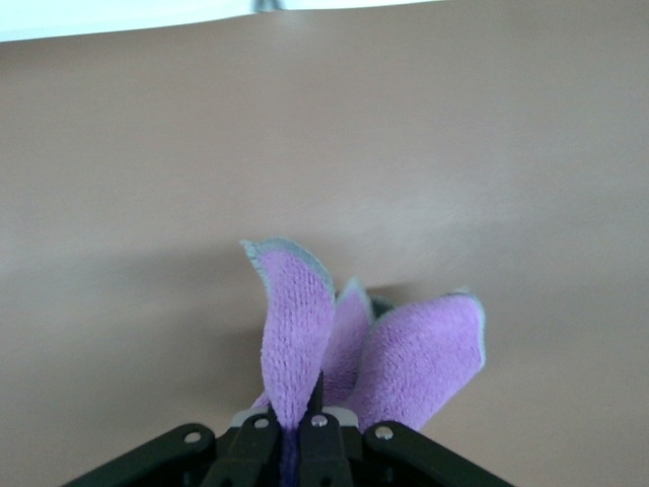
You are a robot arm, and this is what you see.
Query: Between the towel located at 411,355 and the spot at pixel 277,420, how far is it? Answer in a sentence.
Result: A string stretched from the spot at pixel 277,420 to the towel located at 411,355 would measure 6.9 centimetres.
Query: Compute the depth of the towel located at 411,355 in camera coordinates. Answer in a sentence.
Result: The z-distance from the camera to the towel located at 411,355 is 16.6 centimetres.
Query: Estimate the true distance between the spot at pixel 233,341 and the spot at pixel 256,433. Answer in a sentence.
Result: The segment joining the spot at pixel 233,341 and the spot at pixel 256,433 has a length of 21.3 centimetres.
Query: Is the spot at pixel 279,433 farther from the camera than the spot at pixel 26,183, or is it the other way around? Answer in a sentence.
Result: Seen from the camera, of the spot at pixel 279,433 and the spot at pixel 26,183 the further one is the spot at pixel 26,183.
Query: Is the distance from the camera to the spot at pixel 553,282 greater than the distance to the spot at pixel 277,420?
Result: yep
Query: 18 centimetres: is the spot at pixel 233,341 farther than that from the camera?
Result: yep
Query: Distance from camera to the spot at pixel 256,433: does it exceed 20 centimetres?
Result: nope
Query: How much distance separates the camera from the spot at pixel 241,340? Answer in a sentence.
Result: Looking through the camera, the spot at pixel 241,340 is about 31.6 centimetres away.
